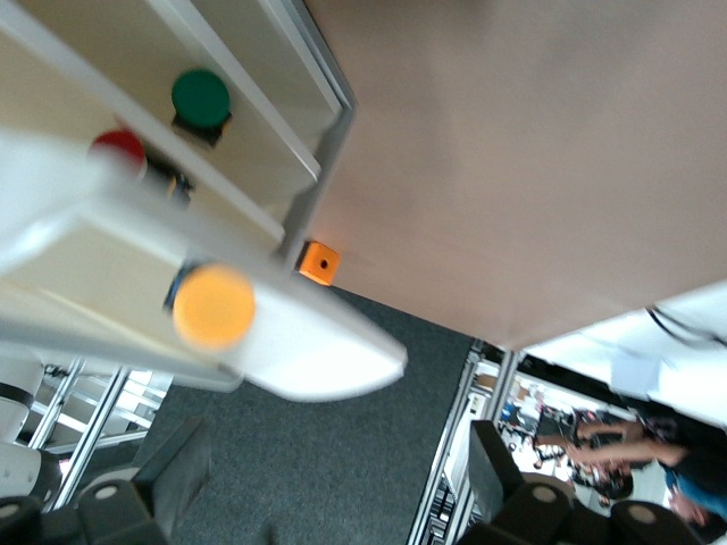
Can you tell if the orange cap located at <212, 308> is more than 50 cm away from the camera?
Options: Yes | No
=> No
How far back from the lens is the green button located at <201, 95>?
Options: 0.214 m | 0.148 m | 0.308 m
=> 0.308 m
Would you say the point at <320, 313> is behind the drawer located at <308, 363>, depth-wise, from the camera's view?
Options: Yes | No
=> No
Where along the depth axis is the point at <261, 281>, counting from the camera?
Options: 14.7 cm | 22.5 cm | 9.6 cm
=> 22.5 cm
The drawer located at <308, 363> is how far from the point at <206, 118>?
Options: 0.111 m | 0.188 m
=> 0.188 m
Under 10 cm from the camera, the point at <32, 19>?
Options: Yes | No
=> No
